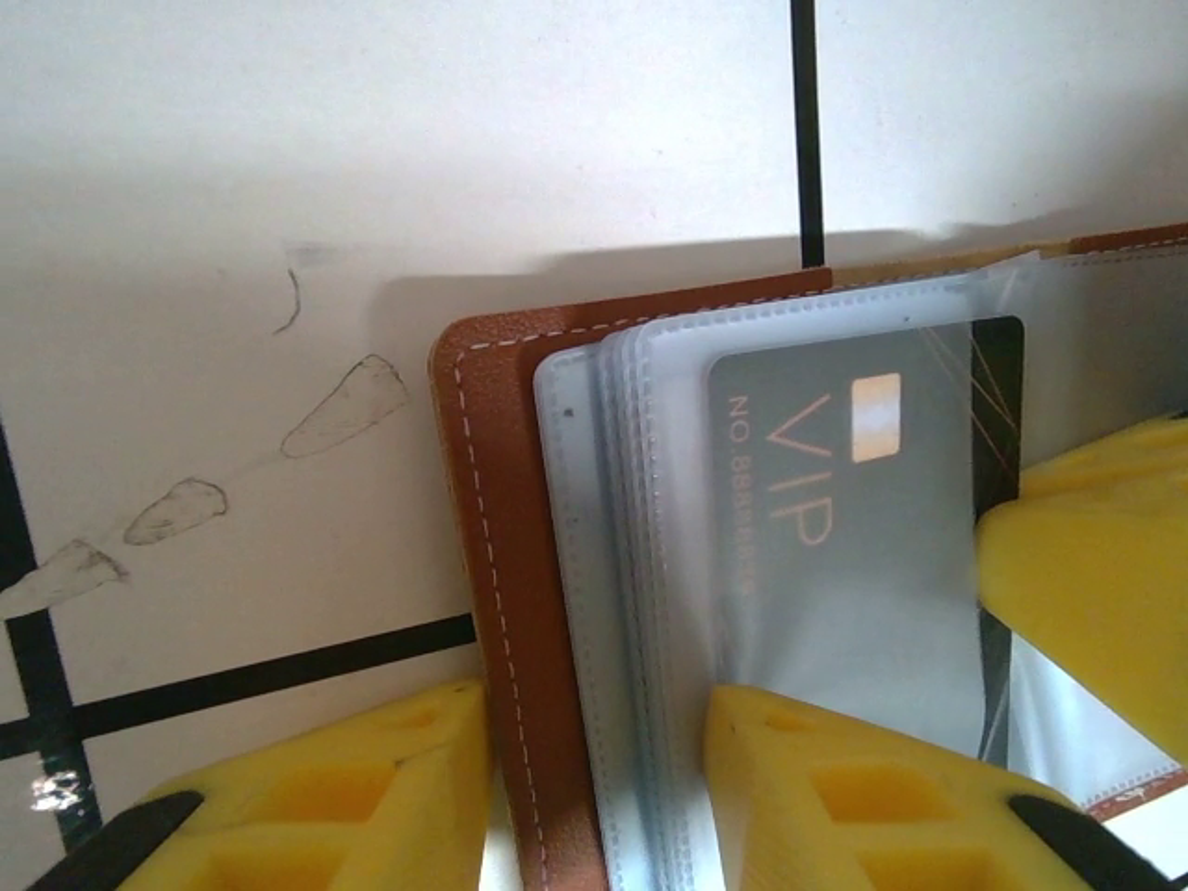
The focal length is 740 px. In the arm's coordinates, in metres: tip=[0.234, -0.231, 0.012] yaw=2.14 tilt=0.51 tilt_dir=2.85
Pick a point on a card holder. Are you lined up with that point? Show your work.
Card holder: pixel (498, 557)
Where the gripper would land: (601, 717)
Gap right in the image ≈ -0.015 m
Gap up in the image ≈ 0.024 m
Image right, in the arm's axes = (cos(yaw), sin(yaw)) = (cos(2.14), sin(2.14)) = (-0.539, 0.842)
Image up, in the arm's axes = (-sin(yaw), cos(yaw)) = (-0.842, -0.539)
Move = gap right × image right + gap up × image up = -0.015 × (-0.539, 0.842) + 0.024 × (-0.842, -0.539) = (-0.012, -0.026) m
New position = tip + move = (0.234, -0.231) + (-0.012, -0.026) = (0.222, -0.257) m
Length of the move = √((-0.012)² + (-0.026)²) = 0.029 m
Lined up (within 0.02 m)? 0.029 ≥ 0.02, so no
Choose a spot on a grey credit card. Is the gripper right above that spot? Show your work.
Grey credit card: pixel (845, 520)
Where the gripper would land: (601, 717)
Gap right in the image ≈ 0.030 m
Gap up in the image ≈ 0.025 m
Image right, in the arm's axes = (cos(yaw), sin(yaw)) = (cos(2.14), sin(2.14)) = (-0.539, 0.842)
Image up, in the arm's axes = (-sin(yaw), cos(yaw)) = (-0.842, -0.539)
Move = gap right × image right + gap up × image up = 0.030 × (-0.539, 0.842) + 0.025 × (-0.842, -0.539) = (-0.037, 0.012) m
New position = tip + move = (0.234, -0.231) + (-0.037, 0.012) = (0.197, -0.219) m
Length of the move = √((-0.037)² + 0.012²) = 0.039 m
Lined up (within 0.02 m)? 0.039 ≥ 0.02, so no
